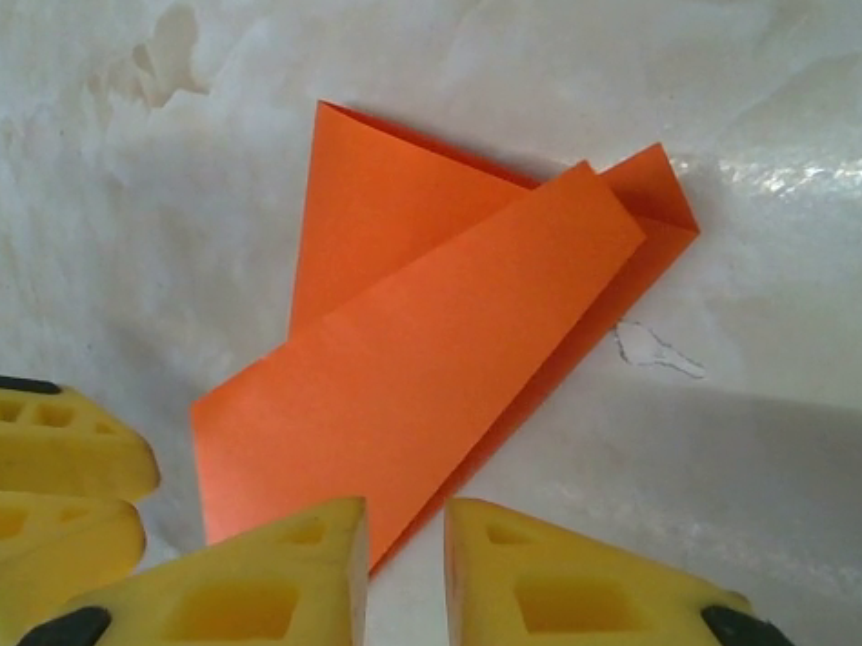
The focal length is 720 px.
the orange paper at (x=461, y=281) relative to the jaws, all three axes please
Use millimetres. Digits only. Use signs: + is right and up and forward.

+9, +17, +38

